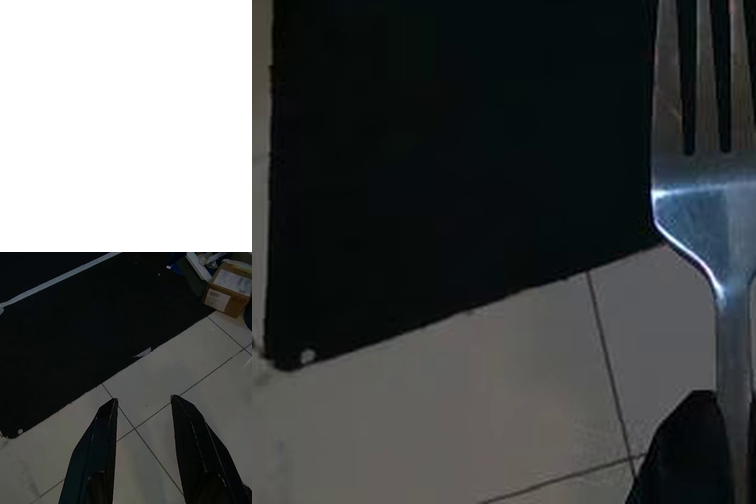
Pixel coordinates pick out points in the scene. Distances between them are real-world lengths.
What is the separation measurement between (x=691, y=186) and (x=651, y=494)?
0.186ft

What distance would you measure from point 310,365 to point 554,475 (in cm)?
31.9

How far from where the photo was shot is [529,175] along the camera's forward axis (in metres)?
0.972

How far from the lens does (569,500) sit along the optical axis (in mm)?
762

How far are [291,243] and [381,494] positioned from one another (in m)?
0.351

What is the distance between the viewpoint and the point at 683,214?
12.7 cm

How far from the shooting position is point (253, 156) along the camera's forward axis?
117.1cm

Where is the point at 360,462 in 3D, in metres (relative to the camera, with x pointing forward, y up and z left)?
(0.874, -0.210, 0.140)

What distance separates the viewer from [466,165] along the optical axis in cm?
101.7

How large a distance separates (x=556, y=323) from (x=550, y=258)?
78mm

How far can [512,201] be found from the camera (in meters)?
0.964

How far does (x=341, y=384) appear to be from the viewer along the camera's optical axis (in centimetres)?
93.1

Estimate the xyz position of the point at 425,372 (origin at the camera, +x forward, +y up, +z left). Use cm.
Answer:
(89.5, -12.4, 7.7)

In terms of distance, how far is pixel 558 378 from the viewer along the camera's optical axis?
0.830 metres

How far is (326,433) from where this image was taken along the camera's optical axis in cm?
90.8

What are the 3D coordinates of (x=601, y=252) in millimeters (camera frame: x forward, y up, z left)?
(883, 0, -101)
